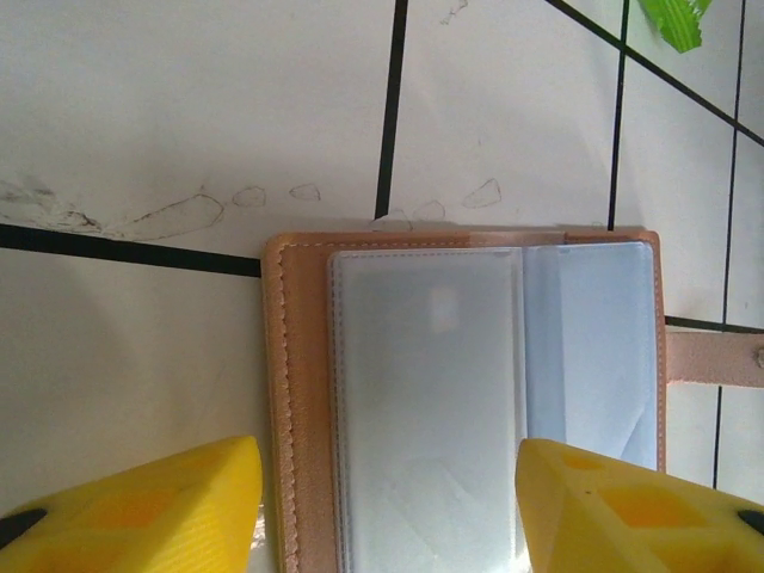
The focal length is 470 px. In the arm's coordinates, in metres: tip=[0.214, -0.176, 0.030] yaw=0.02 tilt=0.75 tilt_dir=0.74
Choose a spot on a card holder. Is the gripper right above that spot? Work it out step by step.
Card holder: pixel (418, 395)
Going straight down, the gripper lands at: (350, 442)
Offset right in the image ≈ 0.018 m
Offset up in the image ≈ 0.009 m
Image right, in the arm's axes = (cos(yaw), sin(yaw)) = (cos(0.02), sin(0.02)) = (1.000, 0.020)
Image up, in the arm's axes = (-sin(yaw), cos(yaw)) = (-0.020, 1.000)
Move = offset right · image right + offset up · image up = 0.018 · (1.000, 0.020) + 0.009 · (-0.020, 1.000) = (0.018, 0.009) m
Target = tip + move = (0.214, -0.176) + (0.018, 0.009) = (0.232, -0.167) m
Distance to move = √(0.018² + 0.009²) = 0.02012 m
Lined up (within 0.02 m)? 0.02012 ≥ 0.02, so no
